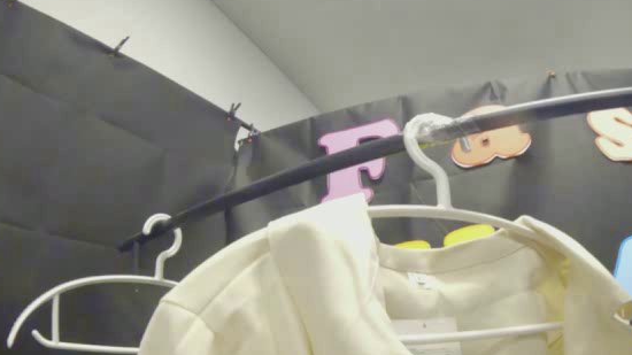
(1) What is the distance between the camera and the spot at column 263, row 206?
Solution: Its depth is about 1.204 m.
(2) What is the distance between the camera and the spot at column 259, row 223?
Solution: Its depth is about 1.160 m.
(3) What is the distance between the camera and the spot at column 575, row 35?
Solution: Its depth is about 1.884 m.
